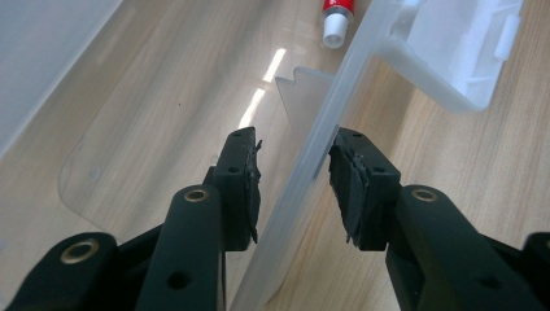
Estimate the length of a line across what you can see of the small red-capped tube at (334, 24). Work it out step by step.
Physical size ≈ 1.4 cm
Opposite edges: (324, 24), (348, 24)
Size in pixels = 348 − 324 = 24 px
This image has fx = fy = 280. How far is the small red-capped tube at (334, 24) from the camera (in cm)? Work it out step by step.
Distance = focal length × physical size ÷ size in pixels = 280 × 1.4 ÷ 24 = 16.3 cm
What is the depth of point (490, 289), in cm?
4.7
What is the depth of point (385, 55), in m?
0.093
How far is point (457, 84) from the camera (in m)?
0.104
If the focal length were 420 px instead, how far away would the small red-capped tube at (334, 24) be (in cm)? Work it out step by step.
Distance = focal length × physical size ÷ size in pixels = 420 × 1.4 ÷ 24 = 24.5 cm
